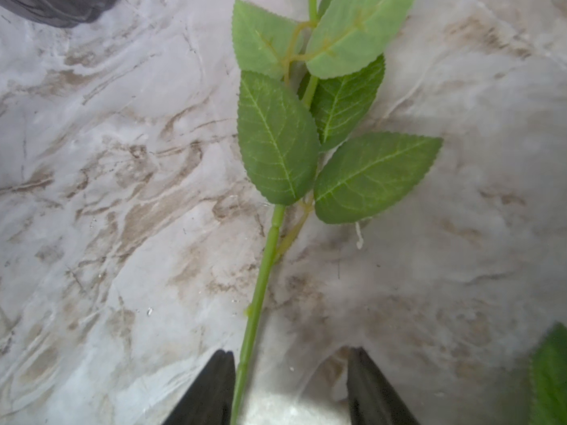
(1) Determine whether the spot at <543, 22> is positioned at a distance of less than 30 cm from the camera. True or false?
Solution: true
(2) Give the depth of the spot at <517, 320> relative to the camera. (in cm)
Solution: The spot at <517, 320> sits about 10 cm away.
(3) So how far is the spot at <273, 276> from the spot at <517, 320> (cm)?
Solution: I'd say 10 cm.
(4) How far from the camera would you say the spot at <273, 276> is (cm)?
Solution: Depth: 13 cm.
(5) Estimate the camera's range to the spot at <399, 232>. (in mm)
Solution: Depth: 114 mm.
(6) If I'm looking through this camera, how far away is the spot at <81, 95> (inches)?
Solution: 7 in or so.
